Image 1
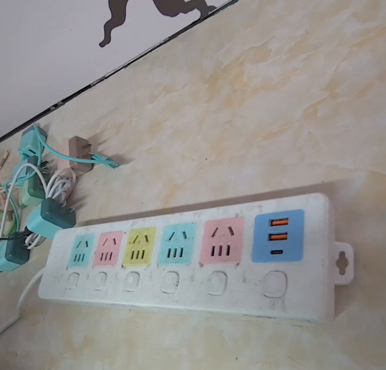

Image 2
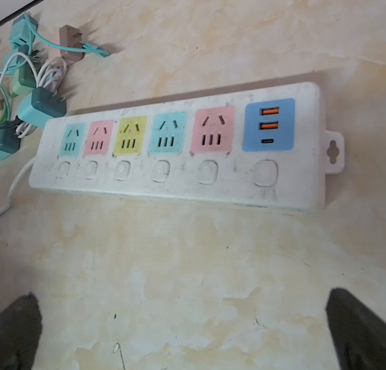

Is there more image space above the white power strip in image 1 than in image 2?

yes

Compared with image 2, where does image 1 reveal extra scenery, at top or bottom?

top

